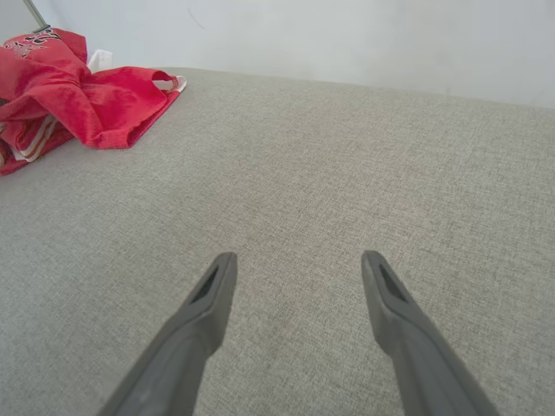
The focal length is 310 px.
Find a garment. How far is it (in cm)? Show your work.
Position in the image: (102, 107)
Edges: (32, 34), (57, 146)
Apparent size = √((57 − 32)² + (146 − 34)²) = 115 px
Physical size ≈ 11.2 cm
Distance from the camera = focal length × physical size / apparent size = 310 × 11.2 / 115 = 30.2 cm
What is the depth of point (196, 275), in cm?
16.8
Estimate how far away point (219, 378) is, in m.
0.134
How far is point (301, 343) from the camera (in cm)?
13.7
